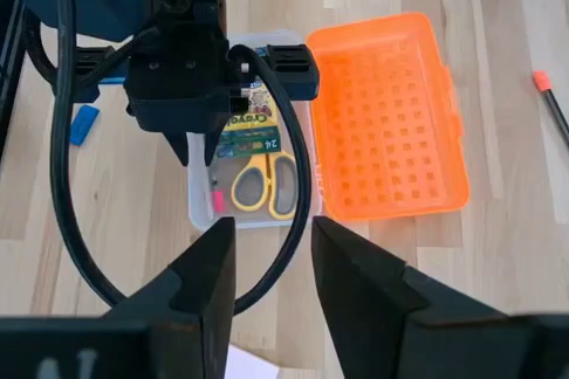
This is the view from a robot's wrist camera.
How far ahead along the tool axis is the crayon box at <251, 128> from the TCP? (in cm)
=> 28.2
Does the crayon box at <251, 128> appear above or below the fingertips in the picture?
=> above
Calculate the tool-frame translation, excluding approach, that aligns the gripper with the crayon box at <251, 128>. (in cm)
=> right: 0.3, then down: 4.3
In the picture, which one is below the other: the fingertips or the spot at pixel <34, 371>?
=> the spot at pixel <34, 371>
